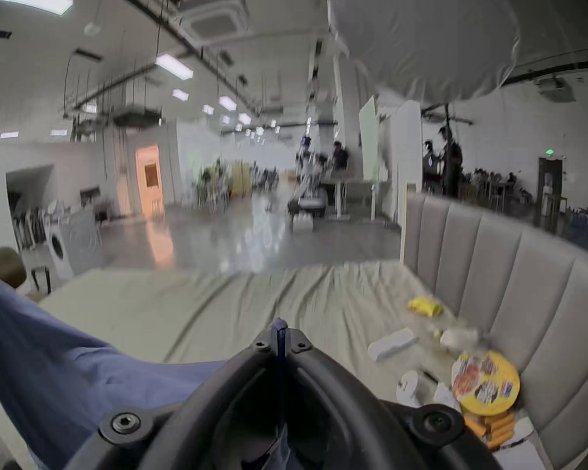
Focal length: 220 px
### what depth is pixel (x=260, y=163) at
23.5 ft.

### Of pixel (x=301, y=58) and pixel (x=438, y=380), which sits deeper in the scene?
Pixel (x=301, y=58).

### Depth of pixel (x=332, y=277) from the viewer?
3.1 ft.

